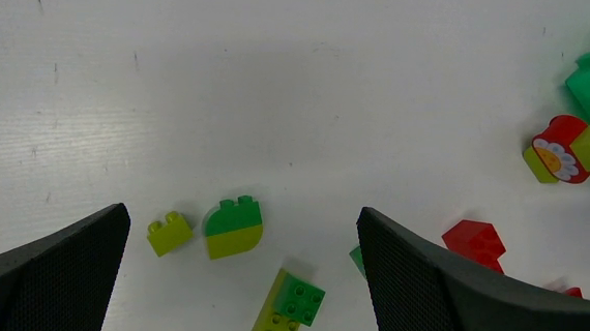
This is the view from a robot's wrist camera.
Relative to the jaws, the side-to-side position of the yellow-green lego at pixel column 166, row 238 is 6.6 centimetres left.
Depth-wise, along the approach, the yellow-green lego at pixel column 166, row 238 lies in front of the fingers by 7.3 centimetres.
